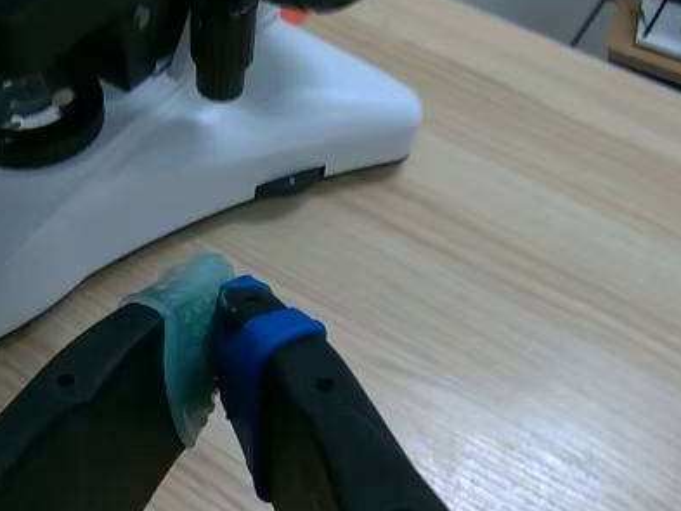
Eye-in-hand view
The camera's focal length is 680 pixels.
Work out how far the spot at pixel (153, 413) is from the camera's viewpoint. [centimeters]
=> Roughly 10.5 centimeters
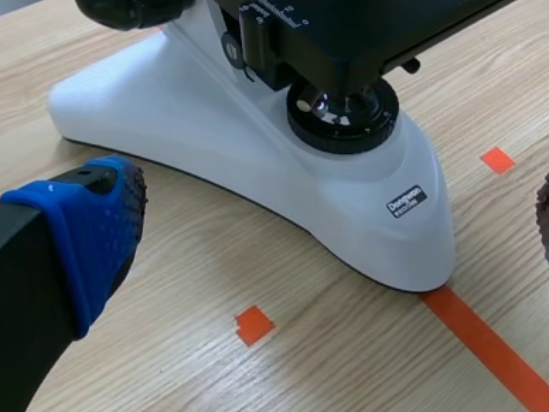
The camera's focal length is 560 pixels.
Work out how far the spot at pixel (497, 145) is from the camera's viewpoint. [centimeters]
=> Roughly 41.2 centimeters
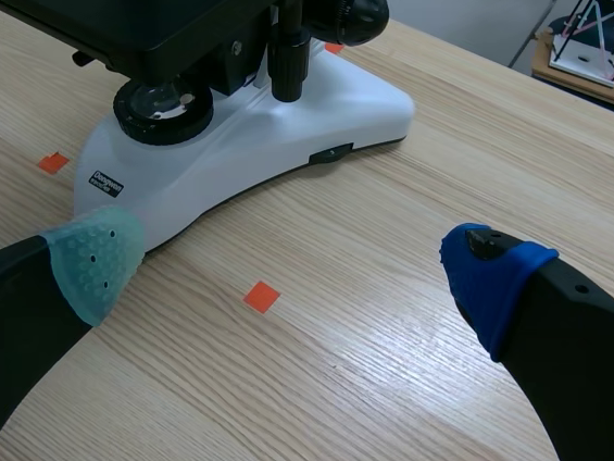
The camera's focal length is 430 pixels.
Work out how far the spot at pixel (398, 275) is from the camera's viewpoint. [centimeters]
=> Roughly 33.1 centimeters
